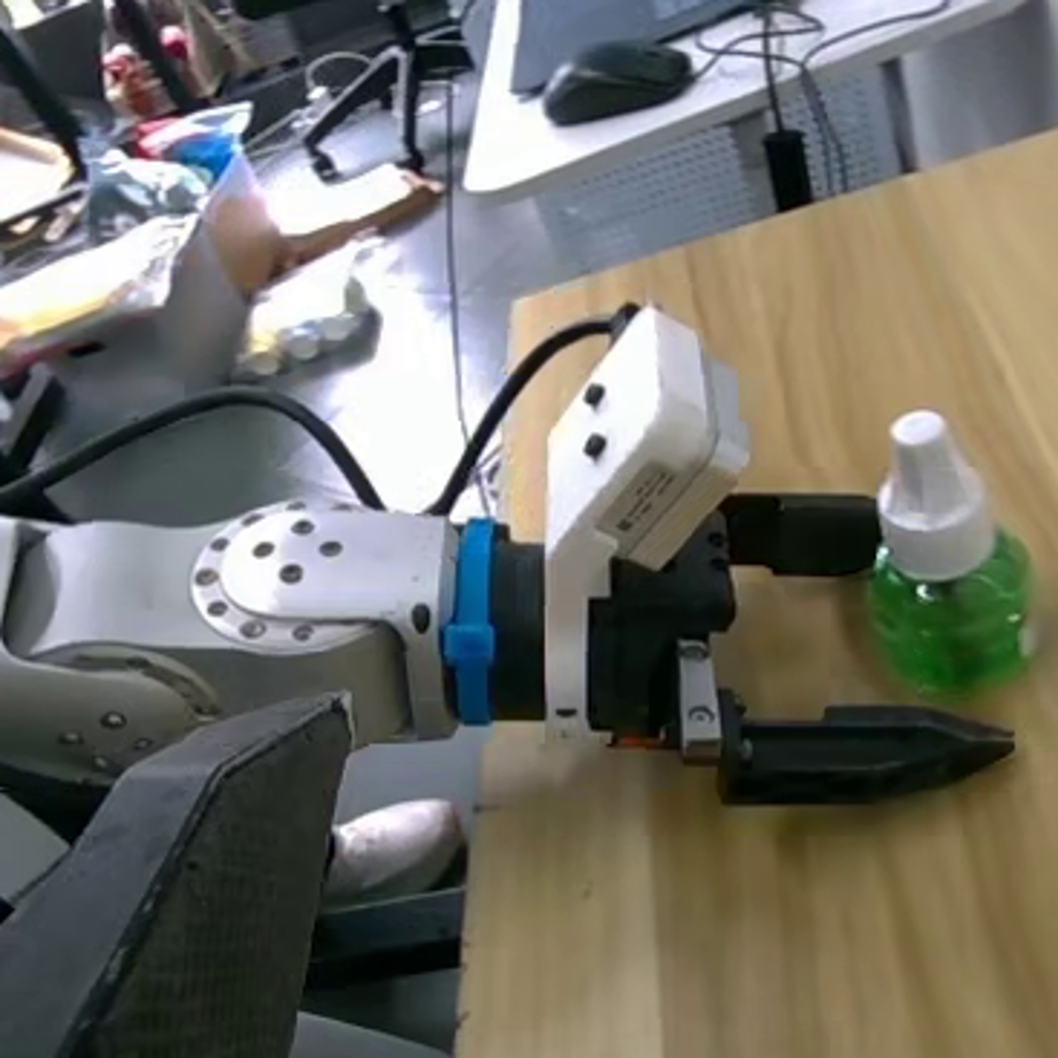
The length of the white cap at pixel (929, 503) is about 41 millimetres.
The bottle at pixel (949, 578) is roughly 36 millimetres across.
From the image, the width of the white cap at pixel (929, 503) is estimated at 25 millimetres.
